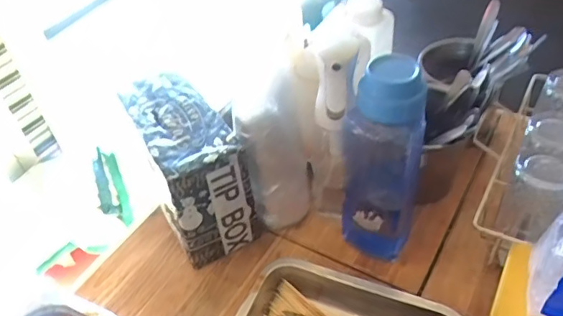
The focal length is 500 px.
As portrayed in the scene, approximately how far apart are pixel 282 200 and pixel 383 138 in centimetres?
20.2

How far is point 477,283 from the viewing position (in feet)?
2.081

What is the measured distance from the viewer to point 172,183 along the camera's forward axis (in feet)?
1.862

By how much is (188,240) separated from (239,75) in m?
0.734

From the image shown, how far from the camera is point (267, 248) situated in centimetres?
69.4

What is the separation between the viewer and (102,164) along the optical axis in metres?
1.206

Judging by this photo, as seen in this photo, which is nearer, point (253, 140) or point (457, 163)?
point (253, 140)

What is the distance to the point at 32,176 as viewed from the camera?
1.211m

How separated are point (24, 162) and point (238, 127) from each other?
892 mm

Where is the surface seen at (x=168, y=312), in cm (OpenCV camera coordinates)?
(-14.3, 19.5, 63.1)

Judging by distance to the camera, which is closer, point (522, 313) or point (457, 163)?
point (522, 313)

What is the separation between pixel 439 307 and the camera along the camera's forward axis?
0.564 meters

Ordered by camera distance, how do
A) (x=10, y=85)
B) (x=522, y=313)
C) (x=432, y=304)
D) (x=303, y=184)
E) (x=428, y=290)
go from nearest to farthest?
(x=522, y=313), (x=432, y=304), (x=428, y=290), (x=303, y=184), (x=10, y=85)

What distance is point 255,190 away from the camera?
66.5cm

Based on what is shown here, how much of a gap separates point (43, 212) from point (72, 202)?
75mm

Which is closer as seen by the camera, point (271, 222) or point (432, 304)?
point (432, 304)

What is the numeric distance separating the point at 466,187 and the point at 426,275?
159 mm

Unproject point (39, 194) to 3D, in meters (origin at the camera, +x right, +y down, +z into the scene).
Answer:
(-0.581, 0.087, 1.199)

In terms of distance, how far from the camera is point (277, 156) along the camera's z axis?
2.109 ft

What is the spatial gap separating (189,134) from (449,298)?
0.380 meters

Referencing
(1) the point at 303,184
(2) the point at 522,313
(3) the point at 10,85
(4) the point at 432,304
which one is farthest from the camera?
(3) the point at 10,85

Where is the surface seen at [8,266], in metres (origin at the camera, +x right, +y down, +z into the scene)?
(-0.670, 0.265, 1.222)

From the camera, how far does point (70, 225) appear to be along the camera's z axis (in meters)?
1.211
